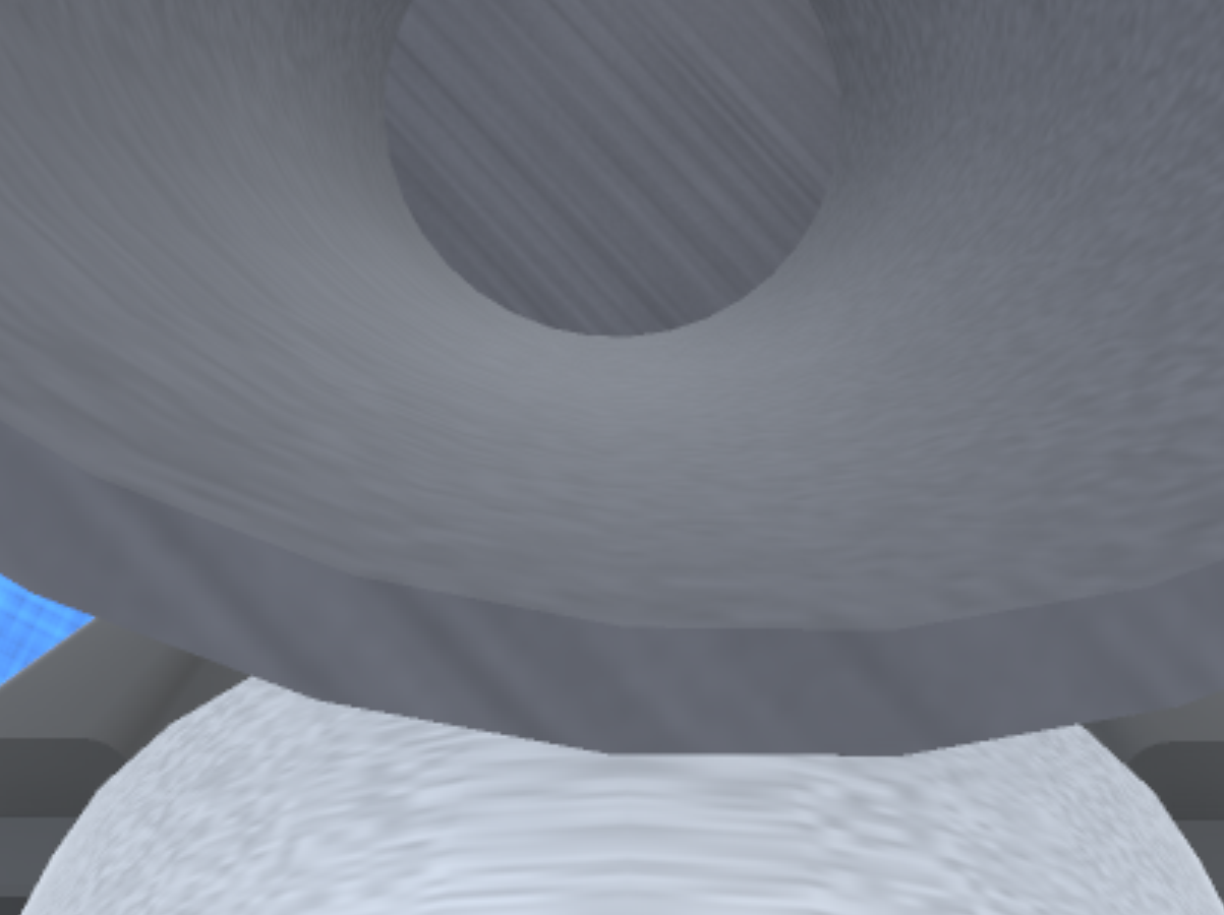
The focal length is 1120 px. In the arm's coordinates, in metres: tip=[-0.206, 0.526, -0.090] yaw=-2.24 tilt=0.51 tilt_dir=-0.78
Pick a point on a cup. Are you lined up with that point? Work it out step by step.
Cup: pixel (651, 56)
Spot straight below the gripper: (624, 547)
Error right in the image ≈ 0.003 m
Error up in the image ≈ 0.054 m
Image right, in the arm's axes = (cos(yaw), sin(yaw)) = (cos(-2.24), sin(-2.24)) = (-0.620, -0.784)
Image up, in the arm's axes = (-sin(yaw), cos(yaw)) = (0.784, -0.620)
Move = error right · image right + error up · image up = 0.003 · (-0.620, -0.784) + 0.054 · (0.784, -0.620) = (0.040, -0.036) m
New position = tip + move = (-0.206, 0.526) + (0.040, -0.036) = (-0.166, 0.490) m
Distance to move = √(0.040² + (-0.036)²) = 0.054 m
Lined up (within 0.02 m)? 0.054 ≥ 0.02, so no
